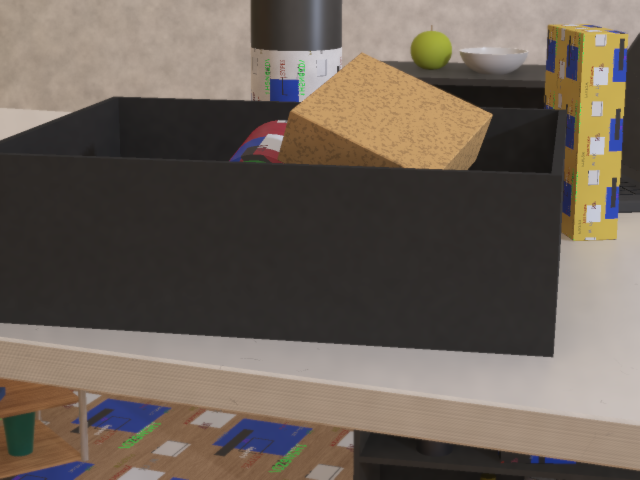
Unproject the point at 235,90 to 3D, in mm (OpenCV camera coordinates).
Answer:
(-287, -507, 4541)

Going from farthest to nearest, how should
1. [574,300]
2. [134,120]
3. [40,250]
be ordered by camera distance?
[134,120], [574,300], [40,250]

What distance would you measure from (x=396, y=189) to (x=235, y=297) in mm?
133

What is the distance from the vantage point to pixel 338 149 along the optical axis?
90.0 centimetres

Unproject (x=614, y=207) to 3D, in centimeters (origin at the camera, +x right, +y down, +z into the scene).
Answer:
(25.9, -2.9, 117.6)

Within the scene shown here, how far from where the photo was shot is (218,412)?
10.548ft

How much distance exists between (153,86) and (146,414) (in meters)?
1.69

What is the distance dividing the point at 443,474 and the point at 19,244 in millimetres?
1915

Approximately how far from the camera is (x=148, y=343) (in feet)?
2.93

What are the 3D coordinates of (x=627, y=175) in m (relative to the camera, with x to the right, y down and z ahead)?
(0.324, -0.068, 1.410)

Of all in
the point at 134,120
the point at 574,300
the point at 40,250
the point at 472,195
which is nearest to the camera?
the point at 472,195

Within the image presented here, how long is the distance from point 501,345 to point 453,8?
11.692 ft

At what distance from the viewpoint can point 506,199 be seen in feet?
2.79

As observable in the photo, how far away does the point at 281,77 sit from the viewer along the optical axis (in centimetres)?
125.6

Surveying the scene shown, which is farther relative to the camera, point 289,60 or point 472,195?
point 289,60

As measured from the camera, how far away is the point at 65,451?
296.5 cm

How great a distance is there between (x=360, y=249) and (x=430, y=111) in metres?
0.13

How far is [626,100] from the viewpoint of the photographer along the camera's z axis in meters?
1.51

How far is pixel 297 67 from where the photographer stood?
4.108ft

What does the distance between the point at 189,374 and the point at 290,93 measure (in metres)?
0.46

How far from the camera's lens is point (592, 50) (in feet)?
3.74

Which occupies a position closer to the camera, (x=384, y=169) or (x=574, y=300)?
(x=384, y=169)

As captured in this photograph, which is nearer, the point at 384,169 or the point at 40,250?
the point at 384,169
